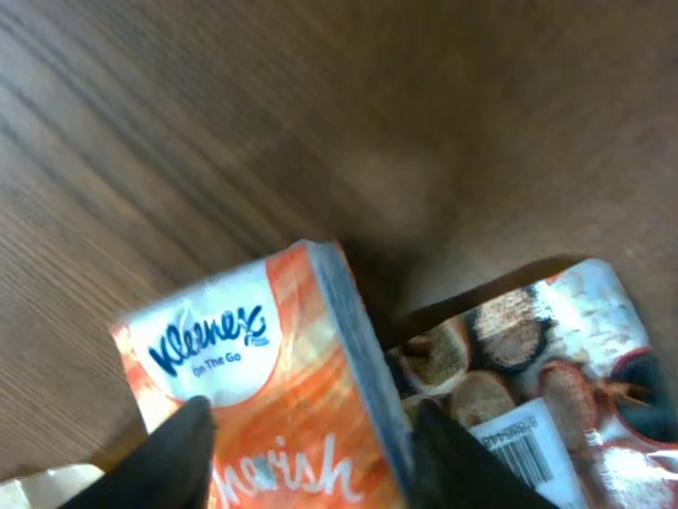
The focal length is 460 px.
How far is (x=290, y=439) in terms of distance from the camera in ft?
0.280

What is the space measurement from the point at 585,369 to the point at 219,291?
81 mm

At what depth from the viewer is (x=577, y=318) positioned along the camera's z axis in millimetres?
101

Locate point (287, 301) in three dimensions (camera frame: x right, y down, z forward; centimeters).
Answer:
(-1.0, 0.9, 8.6)

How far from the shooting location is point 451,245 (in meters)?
0.108

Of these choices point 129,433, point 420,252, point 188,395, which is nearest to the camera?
point 188,395

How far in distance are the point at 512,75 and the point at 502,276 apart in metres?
0.044

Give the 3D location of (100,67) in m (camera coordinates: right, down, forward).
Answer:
(-0.054, -0.043, 0.101)

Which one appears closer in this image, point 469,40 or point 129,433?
point 469,40

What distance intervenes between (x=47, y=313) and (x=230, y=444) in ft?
0.245

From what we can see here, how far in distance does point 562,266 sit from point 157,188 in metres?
0.097

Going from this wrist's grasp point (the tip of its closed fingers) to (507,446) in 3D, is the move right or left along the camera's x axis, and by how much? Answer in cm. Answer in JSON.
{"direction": "right", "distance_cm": 4.3}

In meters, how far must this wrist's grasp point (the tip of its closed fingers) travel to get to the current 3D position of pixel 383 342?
0.031

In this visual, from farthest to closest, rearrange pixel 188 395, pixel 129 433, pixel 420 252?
pixel 129 433, pixel 420 252, pixel 188 395

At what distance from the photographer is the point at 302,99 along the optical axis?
3.93 inches

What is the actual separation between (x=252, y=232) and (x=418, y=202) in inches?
1.58

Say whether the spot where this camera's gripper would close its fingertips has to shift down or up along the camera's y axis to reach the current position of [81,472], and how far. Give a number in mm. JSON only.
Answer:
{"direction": "down", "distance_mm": 36}

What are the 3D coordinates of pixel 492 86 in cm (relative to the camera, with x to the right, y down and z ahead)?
(3.1, -3.5, 9.6)

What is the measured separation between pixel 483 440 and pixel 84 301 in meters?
0.108

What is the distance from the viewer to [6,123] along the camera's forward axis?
10.7cm

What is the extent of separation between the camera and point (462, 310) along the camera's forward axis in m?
0.113

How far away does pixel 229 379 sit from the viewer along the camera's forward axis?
87 millimetres

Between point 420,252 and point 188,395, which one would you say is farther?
point 420,252

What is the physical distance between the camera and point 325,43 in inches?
3.76

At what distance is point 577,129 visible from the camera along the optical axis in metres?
0.098

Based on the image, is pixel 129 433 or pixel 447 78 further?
pixel 129 433

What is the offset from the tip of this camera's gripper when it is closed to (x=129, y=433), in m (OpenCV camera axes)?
(-0.058, 0.020, 0.042)
